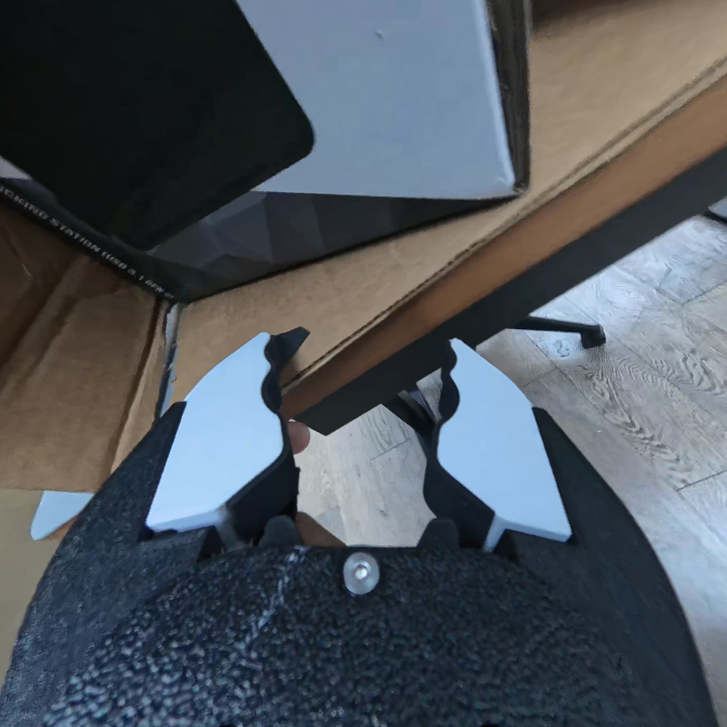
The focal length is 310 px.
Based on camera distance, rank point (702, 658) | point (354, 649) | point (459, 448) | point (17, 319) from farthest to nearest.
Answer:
point (702, 658) > point (17, 319) > point (459, 448) > point (354, 649)

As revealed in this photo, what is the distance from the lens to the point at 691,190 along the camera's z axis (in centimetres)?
13.8

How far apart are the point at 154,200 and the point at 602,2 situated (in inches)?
8.54

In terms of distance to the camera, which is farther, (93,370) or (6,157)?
(93,370)

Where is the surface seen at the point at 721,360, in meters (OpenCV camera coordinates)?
(0.846, -0.008, 0.720)

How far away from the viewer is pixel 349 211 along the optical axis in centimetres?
12.9

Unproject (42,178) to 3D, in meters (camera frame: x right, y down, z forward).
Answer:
(-0.137, -0.079, 0.130)

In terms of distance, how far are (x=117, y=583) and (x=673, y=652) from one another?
0.09 metres

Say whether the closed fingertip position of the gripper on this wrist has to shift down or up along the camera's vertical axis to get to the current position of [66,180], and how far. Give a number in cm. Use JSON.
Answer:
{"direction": "up", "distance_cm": 6.7}

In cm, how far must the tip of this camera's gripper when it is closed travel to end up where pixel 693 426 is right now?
94.1

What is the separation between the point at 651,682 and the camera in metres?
0.04

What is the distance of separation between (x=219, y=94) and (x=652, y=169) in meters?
0.15

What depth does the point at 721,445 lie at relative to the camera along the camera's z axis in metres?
0.66

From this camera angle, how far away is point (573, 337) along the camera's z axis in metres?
0.92

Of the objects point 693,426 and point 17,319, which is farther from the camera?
point 693,426

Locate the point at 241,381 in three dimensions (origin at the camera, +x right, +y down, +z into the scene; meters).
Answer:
(-0.038, 0.006, 0.095)

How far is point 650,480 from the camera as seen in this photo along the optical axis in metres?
0.69

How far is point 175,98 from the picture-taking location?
100mm

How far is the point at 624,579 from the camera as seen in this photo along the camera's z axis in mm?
52

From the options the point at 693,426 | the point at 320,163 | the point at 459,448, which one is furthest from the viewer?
the point at 693,426

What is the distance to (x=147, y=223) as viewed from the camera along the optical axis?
0.493ft

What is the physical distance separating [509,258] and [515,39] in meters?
0.06

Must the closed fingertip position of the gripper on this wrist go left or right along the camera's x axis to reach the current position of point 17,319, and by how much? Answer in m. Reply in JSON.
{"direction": "left", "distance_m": 0.161}

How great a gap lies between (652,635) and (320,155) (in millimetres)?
146

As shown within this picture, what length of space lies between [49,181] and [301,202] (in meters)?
0.11

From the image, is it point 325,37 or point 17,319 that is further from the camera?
point 17,319

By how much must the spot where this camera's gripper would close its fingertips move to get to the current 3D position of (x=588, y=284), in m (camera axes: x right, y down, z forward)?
(0.723, -0.243, 0.834)
